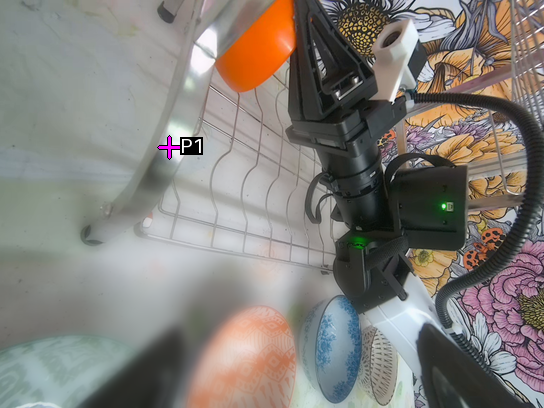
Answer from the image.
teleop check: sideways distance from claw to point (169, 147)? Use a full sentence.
To line the gripper up with point (169, 147), it needs to move 0.055 meters left.
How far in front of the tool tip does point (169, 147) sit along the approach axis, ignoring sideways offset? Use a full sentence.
Along the gripper's pointing direction, point (169, 147) lies ahead of the fingertips by 0.039 meters.
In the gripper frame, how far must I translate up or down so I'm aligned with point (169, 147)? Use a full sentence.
In the gripper's own frame, point (169, 147)'s up/down displacement from the approach line is 0.063 meters up.
